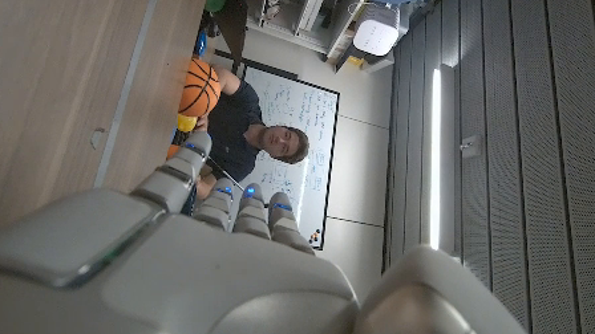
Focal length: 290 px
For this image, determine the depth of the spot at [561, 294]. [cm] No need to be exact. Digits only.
120
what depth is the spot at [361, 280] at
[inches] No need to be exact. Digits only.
98
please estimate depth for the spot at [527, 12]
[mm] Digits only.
1599
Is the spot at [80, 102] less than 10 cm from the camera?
no
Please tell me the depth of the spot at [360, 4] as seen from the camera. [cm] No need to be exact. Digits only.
203
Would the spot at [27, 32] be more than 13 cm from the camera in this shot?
yes
